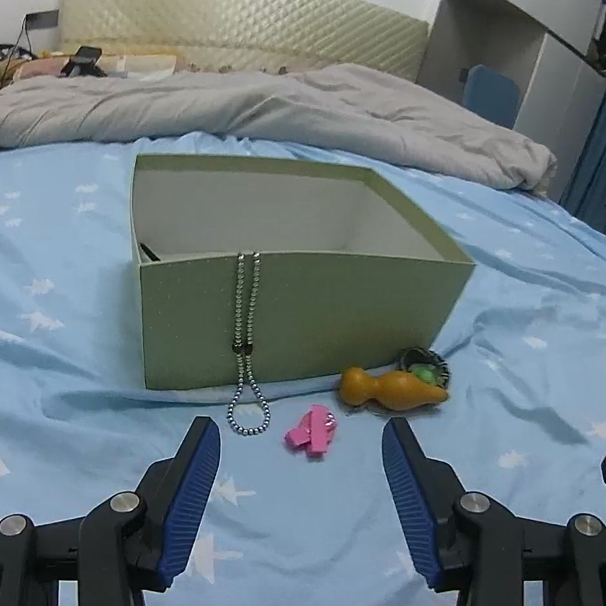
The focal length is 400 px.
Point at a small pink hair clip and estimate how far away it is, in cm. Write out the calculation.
Location: (311, 432)
Opposite edges: (298, 451), (332, 414)
Size in pixels = √((332 − 298)² + (451 − 414)²) = 50 px
Physical size ≈ 3.4 cm
Depth = focal length × physical size ÷ size in pixels = 400 × 3.4 ÷ 50 = 27.2 cm
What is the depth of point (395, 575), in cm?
18.8
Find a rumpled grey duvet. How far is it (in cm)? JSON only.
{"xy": [245, 107], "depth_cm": 70.7}
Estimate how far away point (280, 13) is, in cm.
140.1
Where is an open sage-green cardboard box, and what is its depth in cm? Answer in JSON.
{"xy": [310, 321], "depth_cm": 26.6}
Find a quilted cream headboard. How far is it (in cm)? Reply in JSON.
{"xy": [245, 26], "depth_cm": 140.4}
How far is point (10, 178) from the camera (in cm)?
46.2
